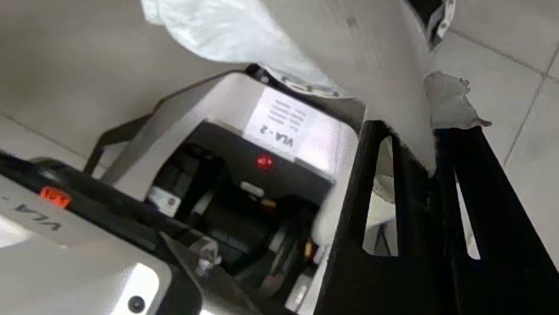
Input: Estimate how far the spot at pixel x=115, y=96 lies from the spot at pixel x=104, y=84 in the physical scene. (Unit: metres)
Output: 0.036 metres.
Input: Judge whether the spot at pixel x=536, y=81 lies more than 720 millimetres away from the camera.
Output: Yes.
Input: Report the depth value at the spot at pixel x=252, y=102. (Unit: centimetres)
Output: 90.2 centimetres.
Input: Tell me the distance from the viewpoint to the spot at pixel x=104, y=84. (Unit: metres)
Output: 1.241 metres.
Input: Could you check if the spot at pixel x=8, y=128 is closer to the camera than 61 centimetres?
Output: No.
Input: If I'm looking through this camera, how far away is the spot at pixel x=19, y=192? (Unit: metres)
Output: 0.399 metres.
